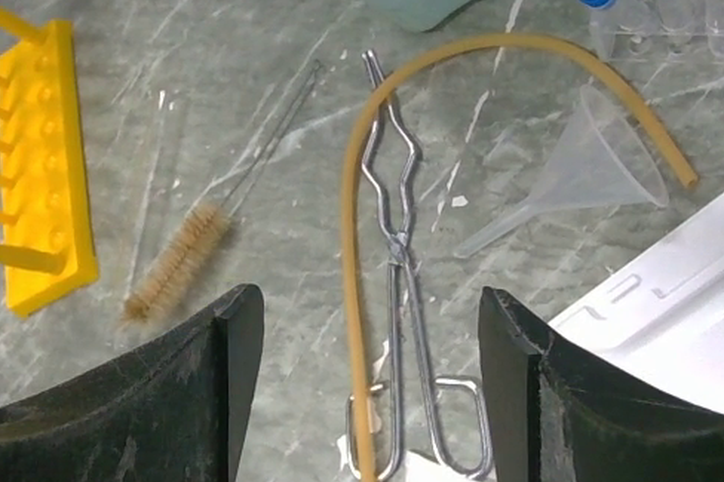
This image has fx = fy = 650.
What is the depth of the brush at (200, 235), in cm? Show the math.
Physical size ≈ 19.1 cm
Endpoints: (136, 324), (318, 75)
Size in the image = sqrt((318 - 136)^2 + (324 - 75)^2) = 308 px
Depth = focal length * physical size / size in the image = 650 * 19.1 / 308 = 40.3 cm
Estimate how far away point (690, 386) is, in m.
0.26
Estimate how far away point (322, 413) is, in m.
0.35
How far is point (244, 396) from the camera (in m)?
0.13
